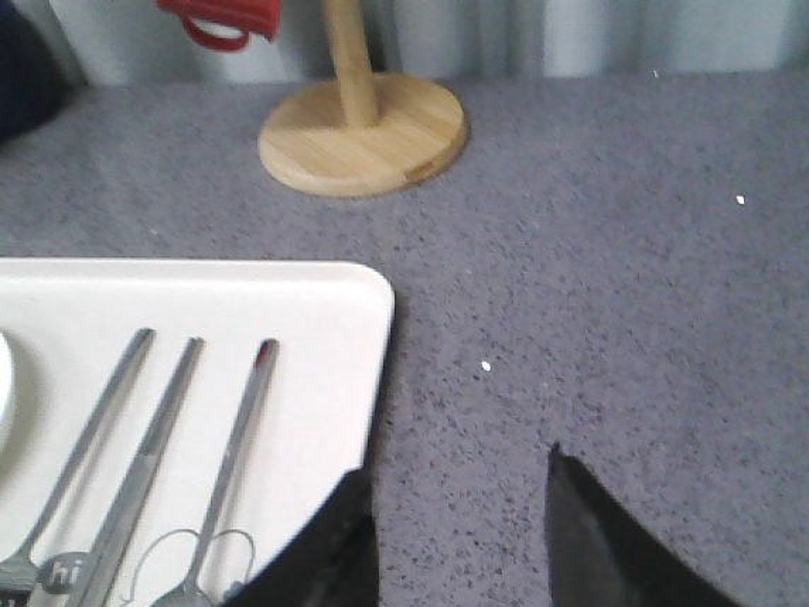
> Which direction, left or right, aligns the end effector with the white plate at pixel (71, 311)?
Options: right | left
left
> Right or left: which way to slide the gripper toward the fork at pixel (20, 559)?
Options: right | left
left
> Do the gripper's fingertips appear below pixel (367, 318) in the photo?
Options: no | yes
yes
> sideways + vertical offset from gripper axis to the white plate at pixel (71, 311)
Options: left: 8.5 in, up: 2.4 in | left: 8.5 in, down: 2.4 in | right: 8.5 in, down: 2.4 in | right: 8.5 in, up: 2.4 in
left: 8.5 in, down: 2.4 in
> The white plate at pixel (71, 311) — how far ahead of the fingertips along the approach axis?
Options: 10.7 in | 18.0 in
10.7 in
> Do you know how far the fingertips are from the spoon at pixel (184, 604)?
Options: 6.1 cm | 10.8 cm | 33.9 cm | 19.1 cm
19.1 cm
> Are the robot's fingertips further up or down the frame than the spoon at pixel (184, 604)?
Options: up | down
up
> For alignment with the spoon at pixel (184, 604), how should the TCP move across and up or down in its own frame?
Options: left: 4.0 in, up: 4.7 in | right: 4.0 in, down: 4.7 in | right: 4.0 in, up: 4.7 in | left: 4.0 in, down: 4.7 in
left: 4.0 in, down: 4.7 in
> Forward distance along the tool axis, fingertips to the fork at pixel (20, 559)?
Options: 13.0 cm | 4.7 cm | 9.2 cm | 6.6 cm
13.0 cm
